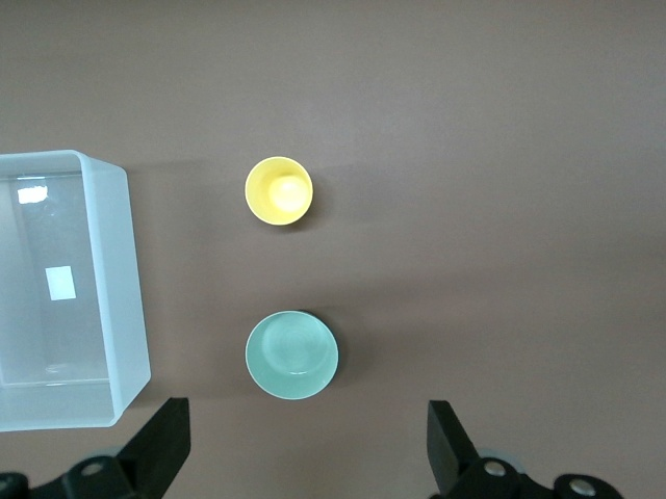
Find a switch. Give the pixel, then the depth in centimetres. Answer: I can't spot any switch.
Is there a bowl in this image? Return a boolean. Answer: true
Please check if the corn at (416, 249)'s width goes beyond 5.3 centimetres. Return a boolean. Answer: I can't tell, because I don't see any corn.
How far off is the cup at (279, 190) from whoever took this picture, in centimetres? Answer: 52.7 centimetres
